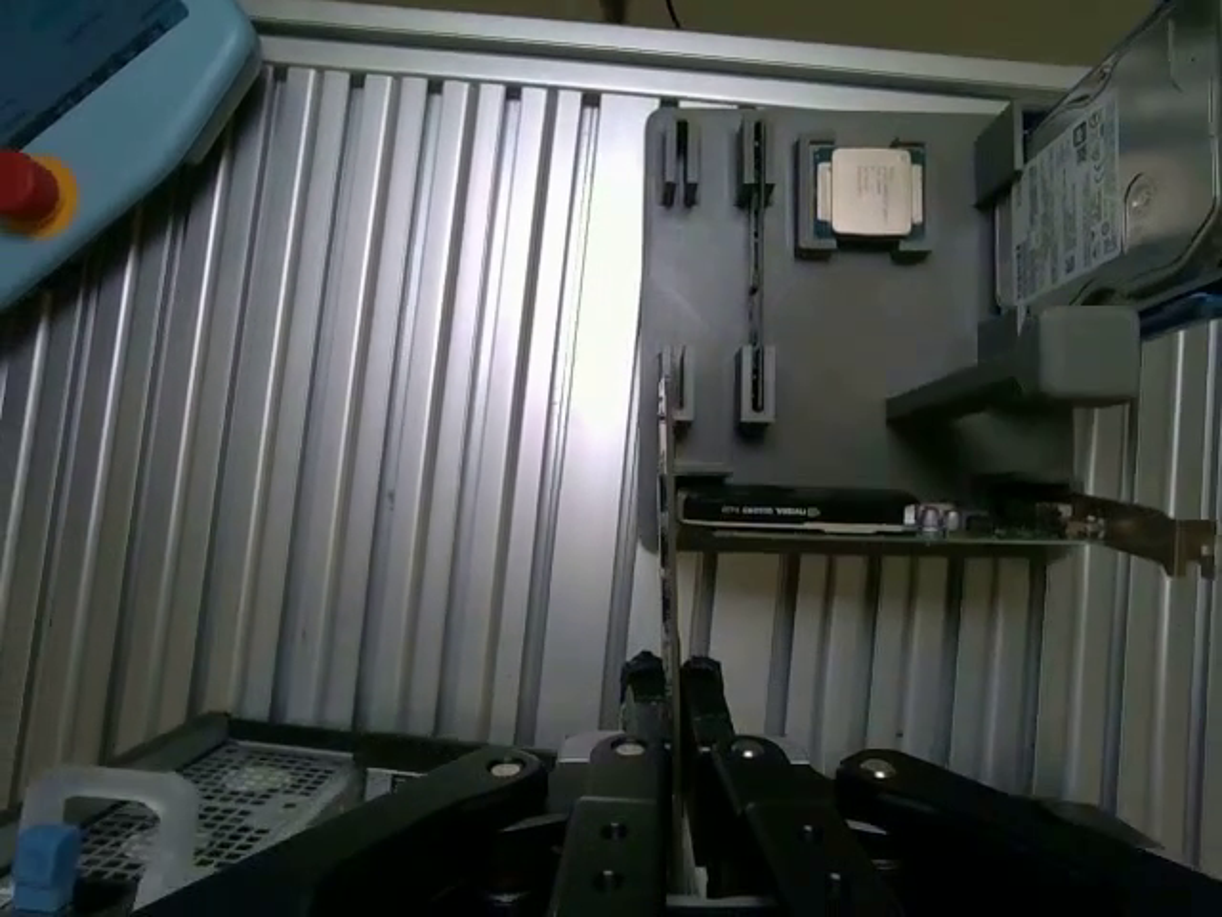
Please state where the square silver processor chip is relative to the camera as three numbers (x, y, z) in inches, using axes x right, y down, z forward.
(4.7, -5.2, 13.7)
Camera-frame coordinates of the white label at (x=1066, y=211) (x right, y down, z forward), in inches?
(7.1, -4.0, 11.6)
